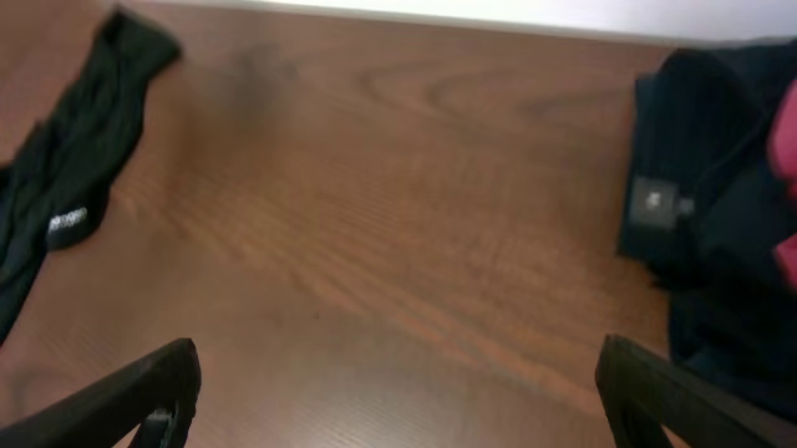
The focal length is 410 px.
[request] How far off is the small grey tag seen at column 654, row 193 from the hand's fingertips?
A. 28 centimeters B. 71 centimeters C. 44 centimeters D. 17 centimeters
[reply] A
